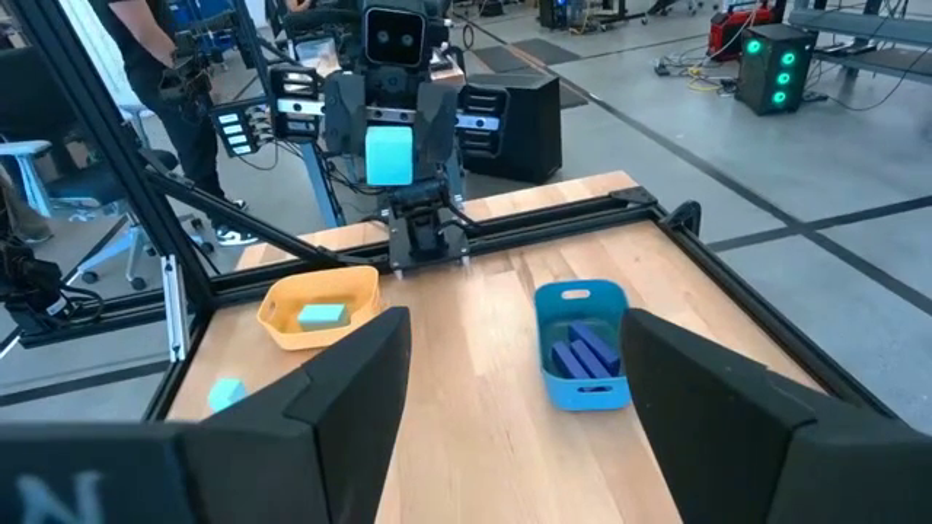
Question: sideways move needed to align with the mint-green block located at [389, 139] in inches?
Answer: The side-to-side move that centers the gripper on the mint-green block located at [389, 139] is 2.4 in to the left.

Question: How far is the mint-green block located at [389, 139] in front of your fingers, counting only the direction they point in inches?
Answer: The forward distance from the fingertips along the gripper's pointing direction to the mint-green block located at [389, 139] is 8.8 in.

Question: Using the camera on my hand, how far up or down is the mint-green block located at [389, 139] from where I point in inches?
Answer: Aligning the fingers with the mint-green block located at [389, 139], as seen in the wrist camera, takes a vertical move of 0.8 in up.

